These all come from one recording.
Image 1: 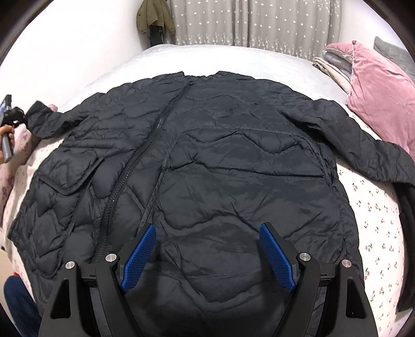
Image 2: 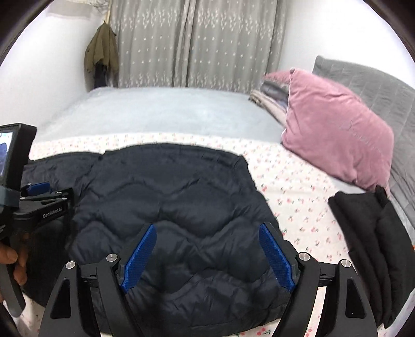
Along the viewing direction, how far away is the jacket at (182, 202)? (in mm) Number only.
194
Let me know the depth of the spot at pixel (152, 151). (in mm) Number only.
281
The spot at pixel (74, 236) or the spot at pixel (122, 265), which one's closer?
spot at pixel (122, 265)
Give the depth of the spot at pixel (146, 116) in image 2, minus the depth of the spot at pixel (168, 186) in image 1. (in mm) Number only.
438
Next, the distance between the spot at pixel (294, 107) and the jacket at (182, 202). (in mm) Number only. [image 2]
552
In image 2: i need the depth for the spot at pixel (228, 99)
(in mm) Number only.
1023
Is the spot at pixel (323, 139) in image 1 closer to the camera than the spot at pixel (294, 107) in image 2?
yes
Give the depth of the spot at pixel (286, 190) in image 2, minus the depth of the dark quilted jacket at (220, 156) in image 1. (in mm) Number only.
158
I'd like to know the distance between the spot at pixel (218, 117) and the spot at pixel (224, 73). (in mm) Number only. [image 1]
289
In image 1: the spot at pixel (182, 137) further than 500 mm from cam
no
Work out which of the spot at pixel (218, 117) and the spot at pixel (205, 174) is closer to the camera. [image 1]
spot at pixel (205, 174)
